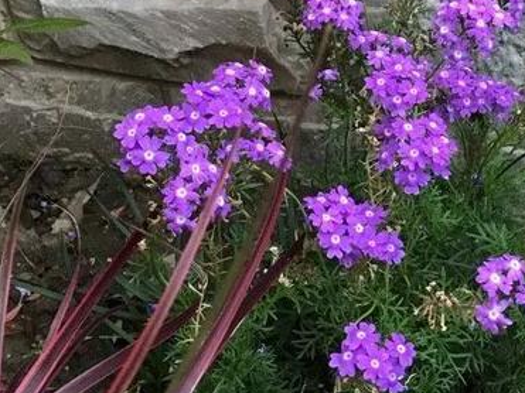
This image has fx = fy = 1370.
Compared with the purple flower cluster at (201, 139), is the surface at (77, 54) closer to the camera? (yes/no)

no

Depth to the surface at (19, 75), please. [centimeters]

Roughly 99.4 cm from the viewpoint.

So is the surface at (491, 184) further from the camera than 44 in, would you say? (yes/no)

no

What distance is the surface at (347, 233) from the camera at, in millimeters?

Close to 704 mm.

